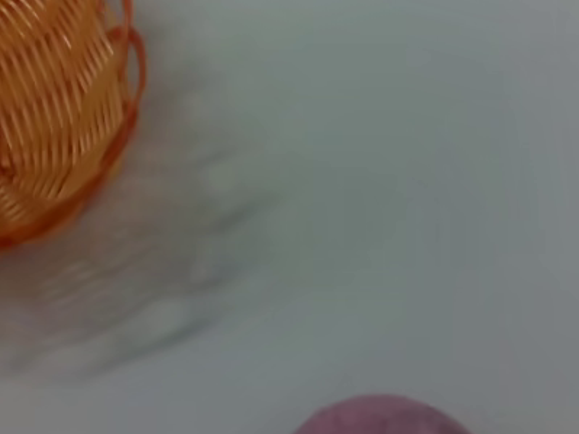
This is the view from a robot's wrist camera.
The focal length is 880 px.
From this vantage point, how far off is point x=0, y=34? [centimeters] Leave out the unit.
31.5
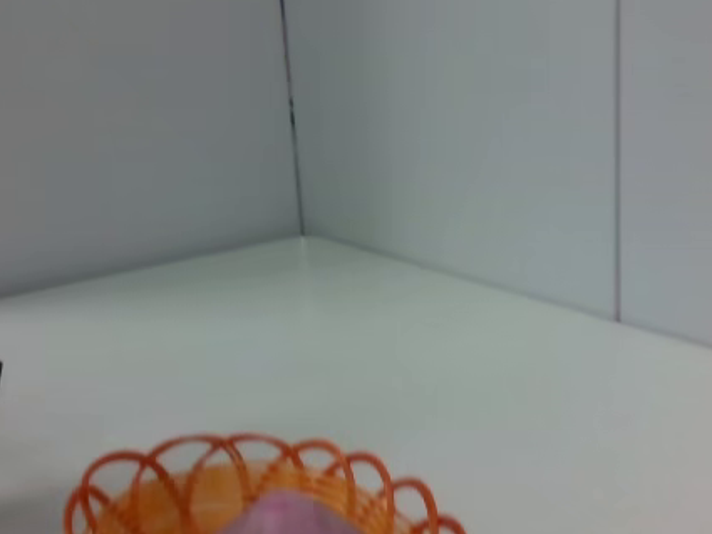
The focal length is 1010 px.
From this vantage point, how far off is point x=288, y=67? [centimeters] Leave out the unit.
95.3
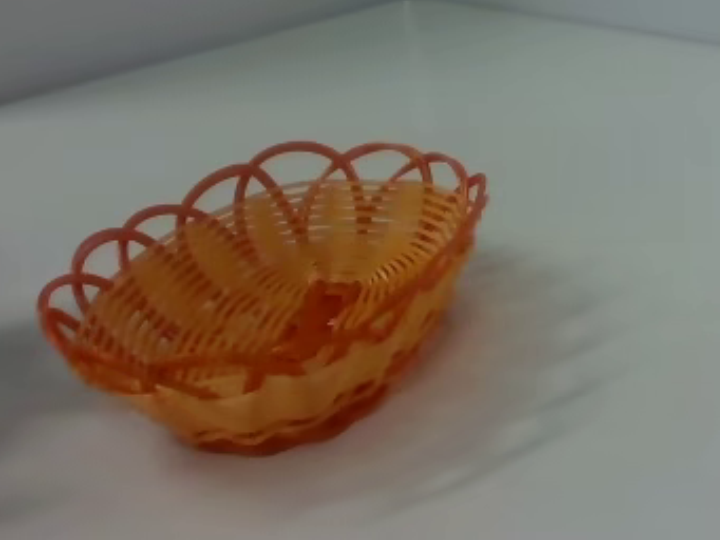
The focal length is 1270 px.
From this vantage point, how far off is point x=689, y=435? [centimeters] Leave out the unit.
34.5
